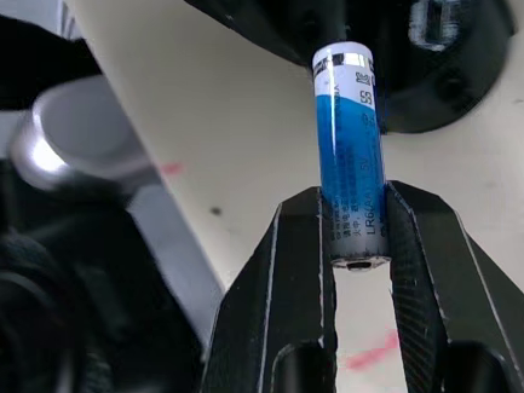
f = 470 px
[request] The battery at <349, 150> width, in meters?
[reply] 0.013
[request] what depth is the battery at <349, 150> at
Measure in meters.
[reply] 0.097
